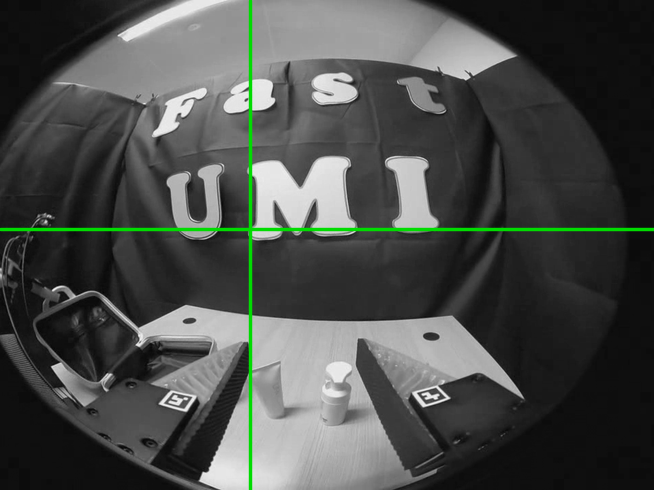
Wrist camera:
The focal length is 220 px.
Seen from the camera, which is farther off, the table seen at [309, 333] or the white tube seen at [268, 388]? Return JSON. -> {"answer": "table"}
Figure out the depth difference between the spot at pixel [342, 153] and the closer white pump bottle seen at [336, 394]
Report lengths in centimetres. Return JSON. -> {"answer_cm": 50.1}
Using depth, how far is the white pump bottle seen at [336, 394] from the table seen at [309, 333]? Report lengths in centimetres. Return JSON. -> {"answer_cm": 42.5}
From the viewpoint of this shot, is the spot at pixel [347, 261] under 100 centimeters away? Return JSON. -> {"answer": true}
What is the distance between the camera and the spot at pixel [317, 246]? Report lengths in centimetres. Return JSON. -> {"answer_cm": 72.7}
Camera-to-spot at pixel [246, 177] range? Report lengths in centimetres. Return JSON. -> {"answer_cm": 74.3}
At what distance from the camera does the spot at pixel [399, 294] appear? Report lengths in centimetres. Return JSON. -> {"answer_cm": 71.8}
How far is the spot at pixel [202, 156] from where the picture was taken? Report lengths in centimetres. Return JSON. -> {"answer_cm": 74.4}
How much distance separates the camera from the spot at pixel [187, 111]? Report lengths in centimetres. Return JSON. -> {"answer_cm": 76.3}
